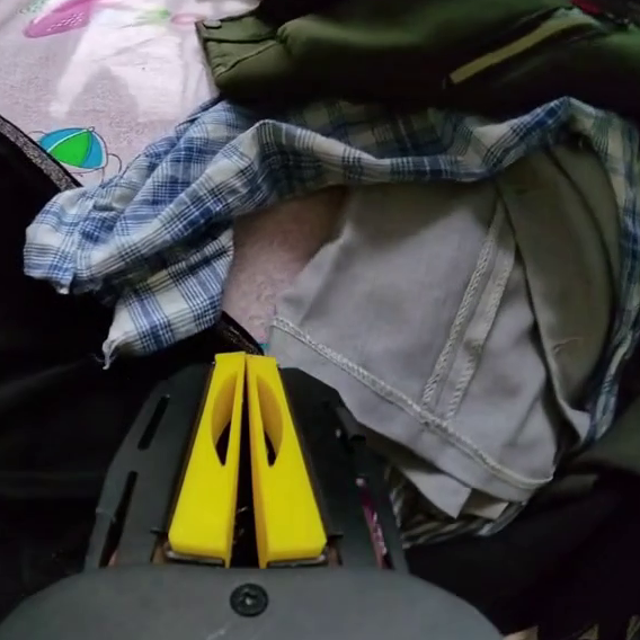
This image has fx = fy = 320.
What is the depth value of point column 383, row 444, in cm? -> Approximately 18.5cm.
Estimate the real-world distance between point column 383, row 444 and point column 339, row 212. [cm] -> Approximately 14.8cm.
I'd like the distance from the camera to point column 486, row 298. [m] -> Approximately 0.186m.
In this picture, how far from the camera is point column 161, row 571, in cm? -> Approximately 3.7cm.
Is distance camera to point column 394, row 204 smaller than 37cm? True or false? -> True.
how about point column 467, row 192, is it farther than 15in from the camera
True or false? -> False.
